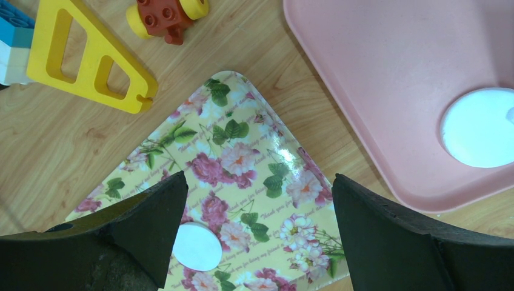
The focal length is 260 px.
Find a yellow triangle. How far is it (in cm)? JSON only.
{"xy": [104, 51], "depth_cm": 23.0}
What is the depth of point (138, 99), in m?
0.24
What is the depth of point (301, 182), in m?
0.24
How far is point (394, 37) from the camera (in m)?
0.19
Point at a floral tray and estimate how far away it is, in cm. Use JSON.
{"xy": [259, 196], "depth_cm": 24.9}
